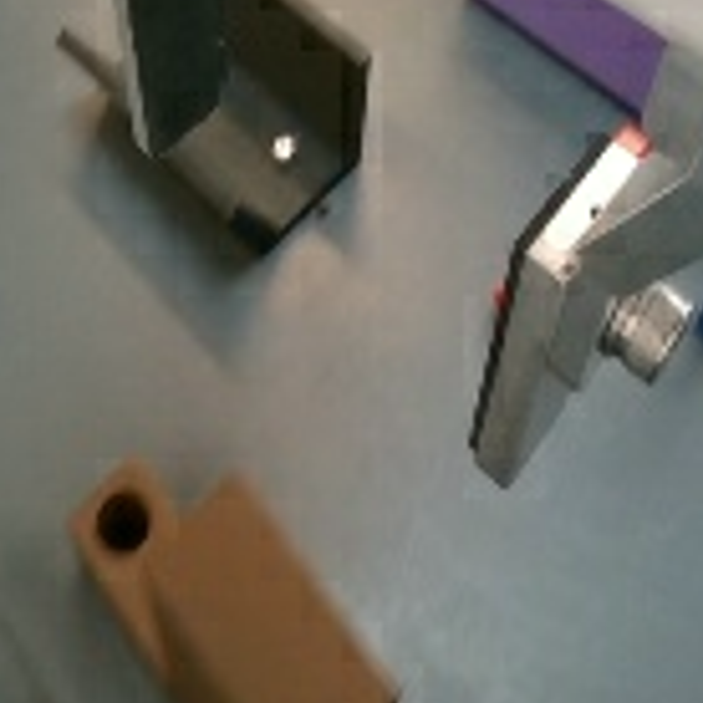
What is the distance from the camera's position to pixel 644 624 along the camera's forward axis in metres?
0.303

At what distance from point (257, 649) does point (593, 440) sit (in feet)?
0.656

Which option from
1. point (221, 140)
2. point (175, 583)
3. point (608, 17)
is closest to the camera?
point (175, 583)

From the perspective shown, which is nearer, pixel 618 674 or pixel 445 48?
pixel 618 674

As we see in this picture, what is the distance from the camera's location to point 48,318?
341 millimetres

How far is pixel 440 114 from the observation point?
41.9 centimetres

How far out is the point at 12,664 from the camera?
259mm

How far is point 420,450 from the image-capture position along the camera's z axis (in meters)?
0.328

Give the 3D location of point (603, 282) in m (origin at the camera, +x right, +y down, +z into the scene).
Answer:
(0.033, -0.007, 0.110)

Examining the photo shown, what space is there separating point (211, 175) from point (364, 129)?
0.277ft

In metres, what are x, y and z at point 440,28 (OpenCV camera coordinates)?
(0.048, -0.133, 0.451)

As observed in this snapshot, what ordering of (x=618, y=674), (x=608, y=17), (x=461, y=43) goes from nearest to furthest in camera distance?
(x=618, y=674)
(x=608, y=17)
(x=461, y=43)

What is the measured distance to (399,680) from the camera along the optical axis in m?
0.284

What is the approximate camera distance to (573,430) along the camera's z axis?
33.9 cm

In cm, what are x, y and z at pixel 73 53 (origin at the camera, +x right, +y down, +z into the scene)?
(-12.9, -10.4, 36.7)

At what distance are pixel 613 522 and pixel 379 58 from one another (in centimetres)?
22.2

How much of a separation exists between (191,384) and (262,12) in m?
0.145

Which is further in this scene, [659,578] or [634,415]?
[634,415]

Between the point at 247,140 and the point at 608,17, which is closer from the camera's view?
the point at 247,140

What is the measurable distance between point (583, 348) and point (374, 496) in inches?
8.13

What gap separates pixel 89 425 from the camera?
1.048ft

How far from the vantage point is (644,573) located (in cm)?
31.2

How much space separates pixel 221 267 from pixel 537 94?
0.186m
